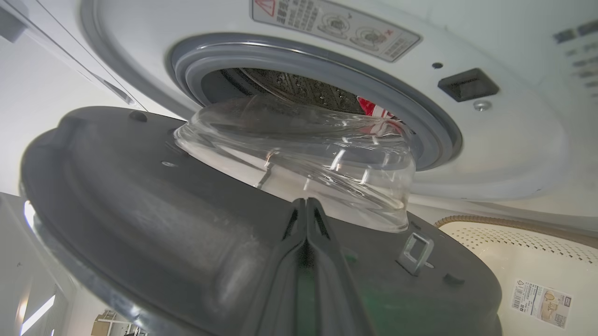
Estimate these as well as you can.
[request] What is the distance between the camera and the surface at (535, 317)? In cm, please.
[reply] 36.6 centimeters
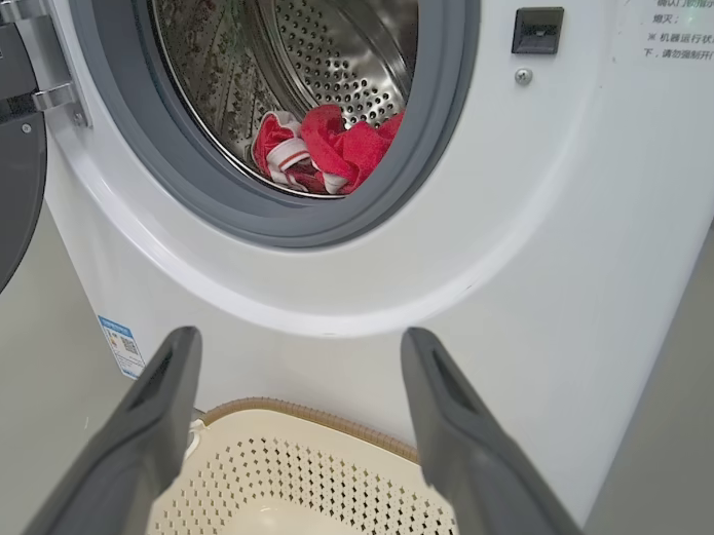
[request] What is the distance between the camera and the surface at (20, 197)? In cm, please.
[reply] 42.8 centimeters
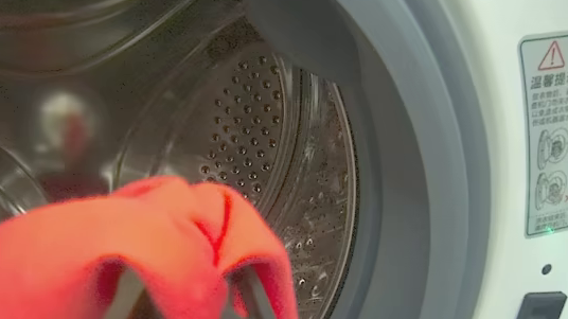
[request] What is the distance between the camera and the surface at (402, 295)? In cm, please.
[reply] 22.9 centimeters
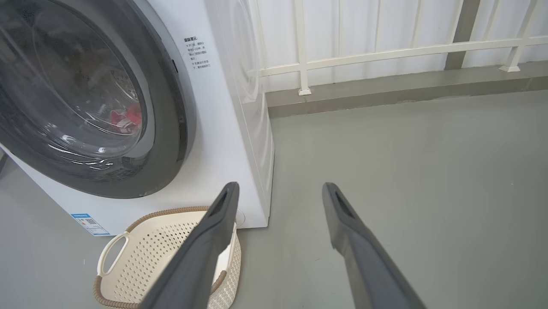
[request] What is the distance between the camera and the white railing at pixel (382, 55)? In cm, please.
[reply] 110.2 centimeters
